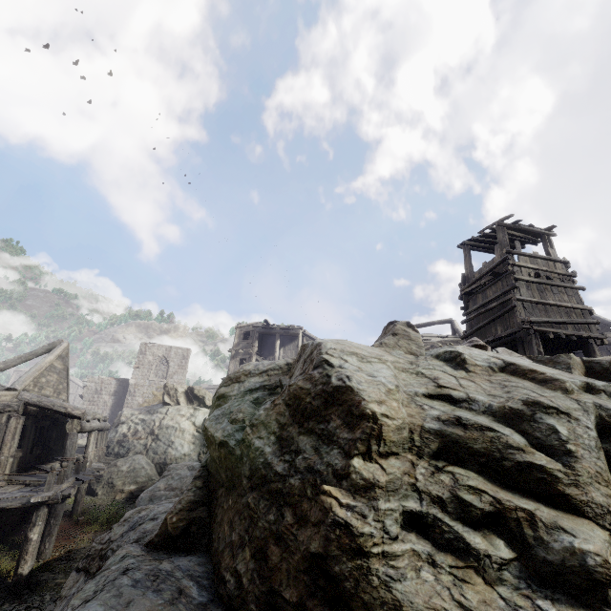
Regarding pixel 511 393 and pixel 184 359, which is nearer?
pixel 511 393

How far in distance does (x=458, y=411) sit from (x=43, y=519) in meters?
13.1

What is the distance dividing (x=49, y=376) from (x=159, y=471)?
9.36 m

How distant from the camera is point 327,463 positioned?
3.18 metres

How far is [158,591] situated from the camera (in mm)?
3727

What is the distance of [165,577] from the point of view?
13.0 ft

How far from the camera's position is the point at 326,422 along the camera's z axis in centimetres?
354

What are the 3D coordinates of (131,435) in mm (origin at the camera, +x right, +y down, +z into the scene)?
(-13135, 9824, 23031)

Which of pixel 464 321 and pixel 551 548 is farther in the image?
pixel 464 321

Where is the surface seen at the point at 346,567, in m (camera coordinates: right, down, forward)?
(0.34, 2.22, 2.59)

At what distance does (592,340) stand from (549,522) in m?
13.8

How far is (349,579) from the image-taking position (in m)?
2.55

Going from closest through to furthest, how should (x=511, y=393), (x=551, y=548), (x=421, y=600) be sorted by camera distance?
(x=421, y=600) < (x=551, y=548) < (x=511, y=393)

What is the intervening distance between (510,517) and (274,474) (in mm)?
2394

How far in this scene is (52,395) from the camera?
16.6 metres

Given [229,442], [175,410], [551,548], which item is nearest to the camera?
[551,548]

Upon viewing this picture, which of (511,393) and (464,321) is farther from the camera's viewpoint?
(464,321)

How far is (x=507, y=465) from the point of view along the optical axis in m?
3.13

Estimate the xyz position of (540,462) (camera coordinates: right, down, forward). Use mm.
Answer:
(2350, 1568, 3051)

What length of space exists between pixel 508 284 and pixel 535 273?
1.43m

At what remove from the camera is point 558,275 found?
45.9ft

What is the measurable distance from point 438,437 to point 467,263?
15767mm

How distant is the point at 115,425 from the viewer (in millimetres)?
24719
